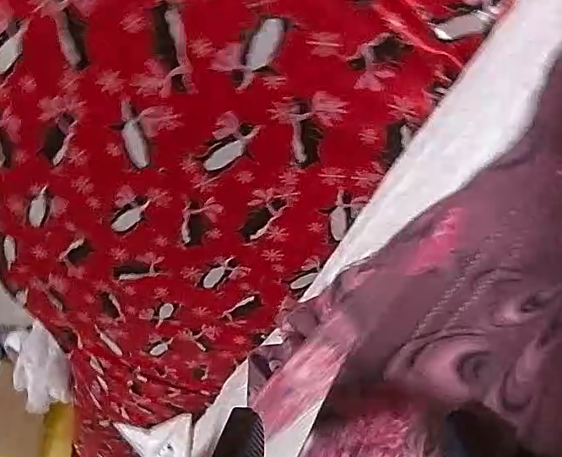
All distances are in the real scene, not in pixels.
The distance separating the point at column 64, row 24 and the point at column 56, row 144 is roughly 94 mm.
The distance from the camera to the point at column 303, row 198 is 368 mm.
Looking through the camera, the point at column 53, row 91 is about 299 mm away.
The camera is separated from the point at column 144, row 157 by 338 mm.
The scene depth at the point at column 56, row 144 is 332 mm.
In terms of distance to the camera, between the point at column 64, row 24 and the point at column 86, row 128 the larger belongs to the point at column 86, row 128.
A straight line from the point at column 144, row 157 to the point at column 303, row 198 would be 115 mm long.
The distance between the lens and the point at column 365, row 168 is 344 mm.
